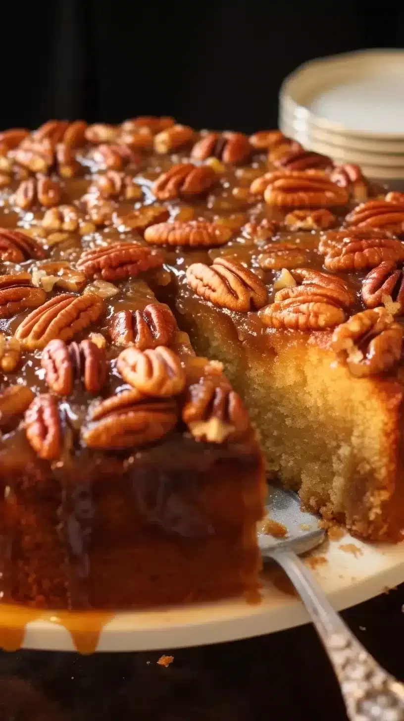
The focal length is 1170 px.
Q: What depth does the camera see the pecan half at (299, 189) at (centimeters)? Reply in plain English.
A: Measured from the camera, the pecan half at (299, 189) is 40cm away.
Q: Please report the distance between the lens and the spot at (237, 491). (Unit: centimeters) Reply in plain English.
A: From where the picture was taken, the spot at (237, 491) is about 31cm away.
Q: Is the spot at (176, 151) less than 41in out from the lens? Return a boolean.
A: true
